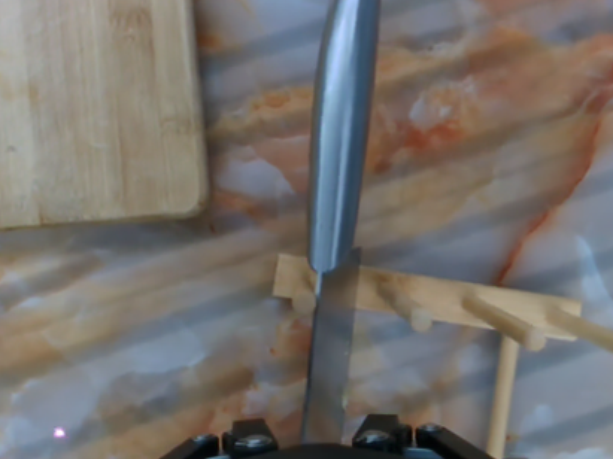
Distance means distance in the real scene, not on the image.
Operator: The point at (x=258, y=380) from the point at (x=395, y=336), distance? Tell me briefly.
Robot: Around 0.076 metres.
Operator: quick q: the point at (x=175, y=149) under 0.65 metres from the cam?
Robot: Yes.
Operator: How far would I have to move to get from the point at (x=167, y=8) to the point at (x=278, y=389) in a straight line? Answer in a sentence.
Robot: I get 0.199 metres.
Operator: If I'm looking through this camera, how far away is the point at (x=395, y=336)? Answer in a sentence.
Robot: The point at (x=395, y=336) sits about 0.353 metres away.
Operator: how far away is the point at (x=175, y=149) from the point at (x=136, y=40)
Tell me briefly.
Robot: Around 0.055 metres.
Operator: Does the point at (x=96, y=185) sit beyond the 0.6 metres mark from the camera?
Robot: No.
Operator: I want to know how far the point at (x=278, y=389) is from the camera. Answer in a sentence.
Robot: The point at (x=278, y=389) sits about 0.352 metres away.
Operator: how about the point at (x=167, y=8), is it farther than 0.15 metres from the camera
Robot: Yes.
